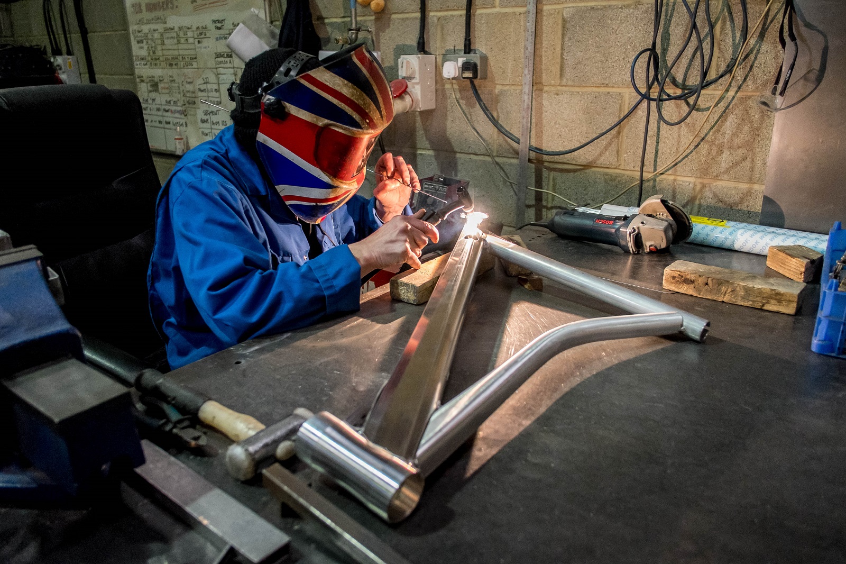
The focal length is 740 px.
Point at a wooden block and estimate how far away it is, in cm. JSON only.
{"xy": [734, 286], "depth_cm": 119.9}
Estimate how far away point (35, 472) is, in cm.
74.8
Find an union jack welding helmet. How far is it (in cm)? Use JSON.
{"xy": [322, 128], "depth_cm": 118.0}
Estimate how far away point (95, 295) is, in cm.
132.8
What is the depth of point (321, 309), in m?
1.145
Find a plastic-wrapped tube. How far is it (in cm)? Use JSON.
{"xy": [751, 236], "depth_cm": 142.0}
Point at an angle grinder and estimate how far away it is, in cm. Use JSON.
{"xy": [626, 226], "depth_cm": 143.6}
